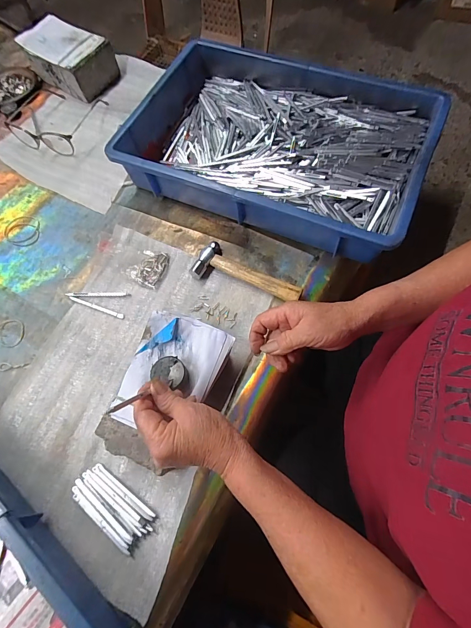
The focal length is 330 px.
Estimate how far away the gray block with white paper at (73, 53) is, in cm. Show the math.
Edges: (21, 32), (115, 83)
Real size: about 20.6 cm
Size in the image = sqrt((115 - 21)^2 + (83 - 32)^2) = 107 px
Depth = focal length * real size / size in the image = 330 * 20.6 / 107 = 63.5 cm
